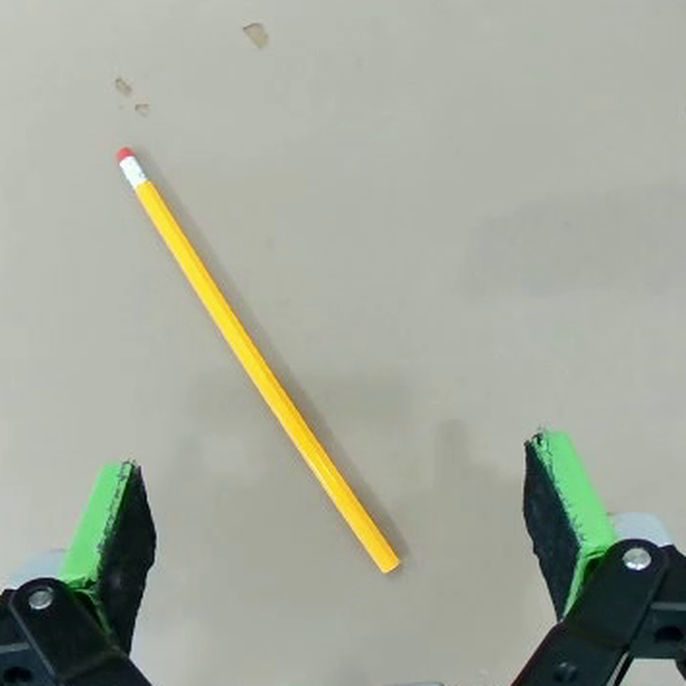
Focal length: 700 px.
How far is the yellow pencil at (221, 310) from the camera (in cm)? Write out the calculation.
Real size ~ 18.5 cm
Endpoints: (119, 154), (392, 571)
Apparent size = sqrt((392 - 119)**2 + (571 - 154)**2) = 498 px
Distance from the camera = focal length * real size / apparent size = 700 * 18.5 / 498 = 26.0 cm
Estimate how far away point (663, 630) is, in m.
0.09
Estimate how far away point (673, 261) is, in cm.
23.0
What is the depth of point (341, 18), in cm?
25.9
